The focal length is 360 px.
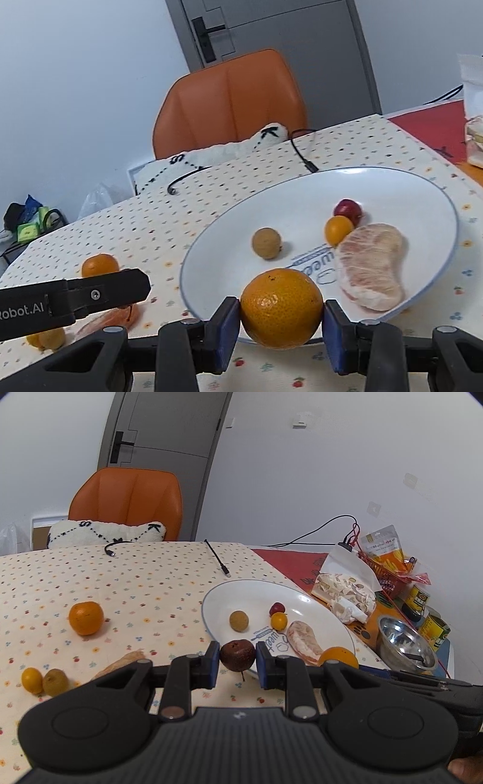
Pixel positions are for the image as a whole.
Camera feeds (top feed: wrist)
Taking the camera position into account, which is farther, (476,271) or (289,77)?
(289,77)

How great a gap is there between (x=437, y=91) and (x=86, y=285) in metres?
1.342

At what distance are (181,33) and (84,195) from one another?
102.2cm

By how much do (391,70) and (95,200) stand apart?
1.534 metres

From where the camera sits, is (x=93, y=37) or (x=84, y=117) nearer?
(x=93, y=37)

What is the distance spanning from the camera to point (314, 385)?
179 mm

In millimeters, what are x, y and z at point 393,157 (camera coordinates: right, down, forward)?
(183, -49, 405)

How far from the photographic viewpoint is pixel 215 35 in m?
1.620

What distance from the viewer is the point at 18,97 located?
1.654 meters

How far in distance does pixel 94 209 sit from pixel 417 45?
1.601 m

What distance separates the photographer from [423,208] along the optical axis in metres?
0.244

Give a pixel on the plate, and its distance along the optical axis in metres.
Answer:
(440,201), 0.229 metres

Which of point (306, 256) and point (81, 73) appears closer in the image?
point (306, 256)

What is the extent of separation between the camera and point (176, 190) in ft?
1.873

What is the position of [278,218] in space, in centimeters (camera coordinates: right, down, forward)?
(3.4, 2.0, 33.0)

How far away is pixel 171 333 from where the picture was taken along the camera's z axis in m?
0.087

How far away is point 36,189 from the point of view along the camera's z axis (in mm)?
1862

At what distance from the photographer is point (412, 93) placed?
135.3cm
